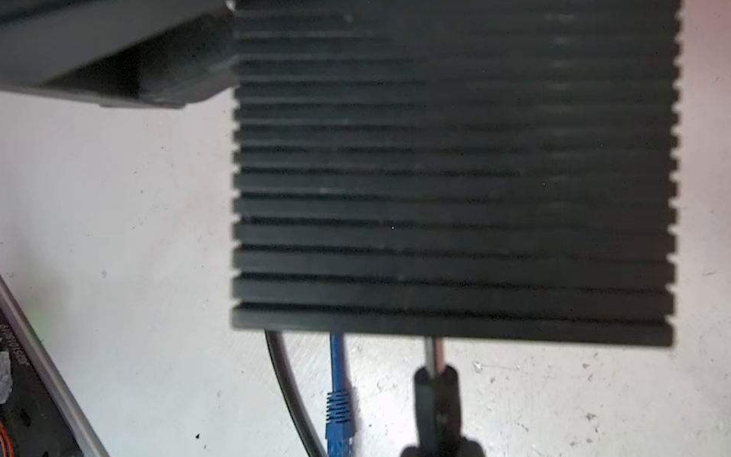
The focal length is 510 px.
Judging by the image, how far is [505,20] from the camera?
0.062 meters

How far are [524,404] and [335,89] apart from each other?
0.214 m

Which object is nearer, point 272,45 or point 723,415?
point 272,45

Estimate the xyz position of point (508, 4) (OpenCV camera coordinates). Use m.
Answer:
(0.018, -0.027, 0.061)

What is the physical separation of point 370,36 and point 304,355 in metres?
0.262

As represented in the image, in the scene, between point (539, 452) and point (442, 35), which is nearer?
point (442, 35)

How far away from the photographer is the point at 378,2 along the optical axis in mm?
64

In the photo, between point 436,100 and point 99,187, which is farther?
point 99,187

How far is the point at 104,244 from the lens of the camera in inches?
16.08

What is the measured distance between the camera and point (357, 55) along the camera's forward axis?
66 millimetres

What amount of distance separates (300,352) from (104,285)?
17.7 centimetres

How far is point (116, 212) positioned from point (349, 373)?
225 millimetres

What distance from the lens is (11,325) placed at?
0.448 m

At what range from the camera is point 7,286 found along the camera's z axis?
1.514 feet

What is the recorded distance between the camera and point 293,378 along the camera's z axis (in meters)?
0.311

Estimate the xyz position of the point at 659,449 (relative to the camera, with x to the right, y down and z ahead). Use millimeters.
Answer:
(126, 88, 211)

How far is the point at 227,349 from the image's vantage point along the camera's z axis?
1.109 feet
